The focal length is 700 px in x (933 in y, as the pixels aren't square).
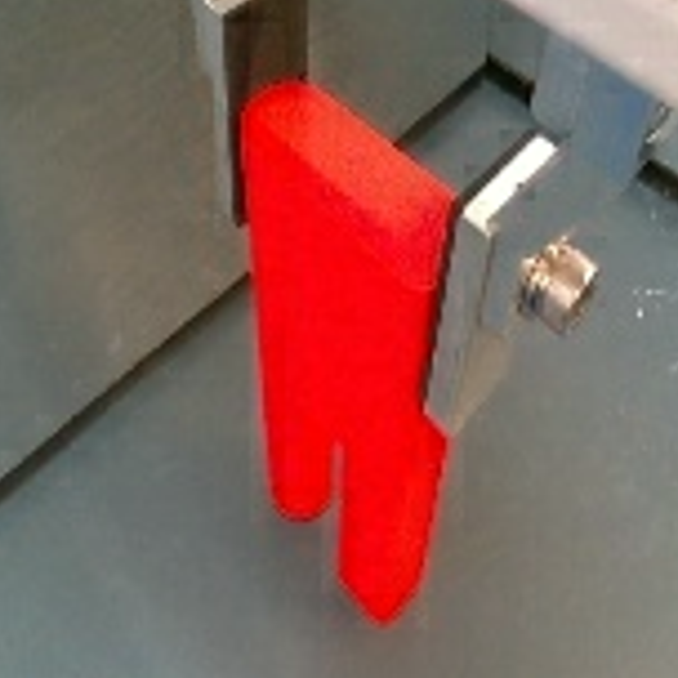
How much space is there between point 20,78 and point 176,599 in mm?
130

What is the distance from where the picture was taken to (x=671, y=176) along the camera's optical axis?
285 millimetres

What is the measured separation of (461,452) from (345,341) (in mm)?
93

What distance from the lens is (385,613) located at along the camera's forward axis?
19.0 centimetres

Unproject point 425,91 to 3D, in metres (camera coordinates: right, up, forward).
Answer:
(0.037, 0.078, 0.305)

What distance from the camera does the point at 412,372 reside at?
13.3 cm

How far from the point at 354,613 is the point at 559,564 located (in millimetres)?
62

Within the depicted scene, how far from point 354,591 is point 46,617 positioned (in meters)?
0.09

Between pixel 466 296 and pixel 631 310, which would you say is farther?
pixel 631 310

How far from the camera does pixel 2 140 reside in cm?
21.4

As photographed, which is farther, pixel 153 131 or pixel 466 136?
pixel 466 136

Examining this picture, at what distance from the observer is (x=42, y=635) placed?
0.631 feet

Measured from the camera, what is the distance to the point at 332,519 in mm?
212

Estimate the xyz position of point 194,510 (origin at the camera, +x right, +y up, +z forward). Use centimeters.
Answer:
(-4.5, -4.0, 21.4)

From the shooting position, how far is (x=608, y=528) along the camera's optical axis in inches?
8.32

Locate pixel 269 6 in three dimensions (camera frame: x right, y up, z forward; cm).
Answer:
(-1.4, 4.9, 14.2)

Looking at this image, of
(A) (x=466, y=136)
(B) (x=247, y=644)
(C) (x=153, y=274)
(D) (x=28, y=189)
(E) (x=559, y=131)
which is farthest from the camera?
(A) (x=466, y=136)

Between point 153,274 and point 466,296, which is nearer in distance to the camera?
point 466,296

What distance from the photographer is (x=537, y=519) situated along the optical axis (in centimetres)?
21.3

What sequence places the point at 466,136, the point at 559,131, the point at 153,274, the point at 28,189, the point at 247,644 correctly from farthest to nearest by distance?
the point at 466,136 → the point at 153,274 → the point at 28,189 → the point at 247,644 → the point at 559,131

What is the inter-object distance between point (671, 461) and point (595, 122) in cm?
15.3

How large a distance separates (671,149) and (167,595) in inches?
8.97

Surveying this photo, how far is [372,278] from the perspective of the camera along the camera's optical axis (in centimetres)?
13.1
